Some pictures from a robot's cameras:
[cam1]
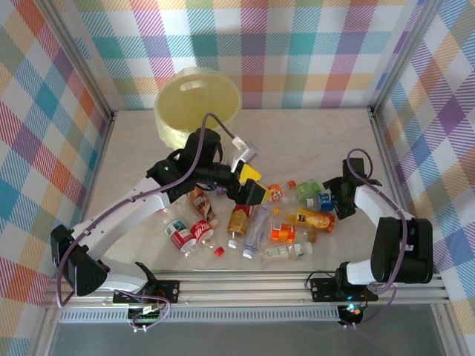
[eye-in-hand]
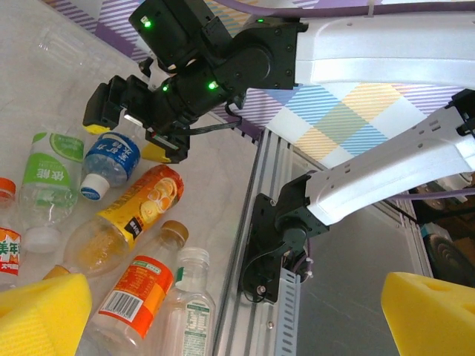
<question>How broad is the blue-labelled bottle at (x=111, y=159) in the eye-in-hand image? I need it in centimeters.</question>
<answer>About 6.1 centimetres</answer>
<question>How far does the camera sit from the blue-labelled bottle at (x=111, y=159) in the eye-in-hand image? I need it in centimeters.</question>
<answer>About 37.4 centimetres</answer>
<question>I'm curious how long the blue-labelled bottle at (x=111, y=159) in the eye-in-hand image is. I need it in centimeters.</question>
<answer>About 9.7 centimetres</answer>
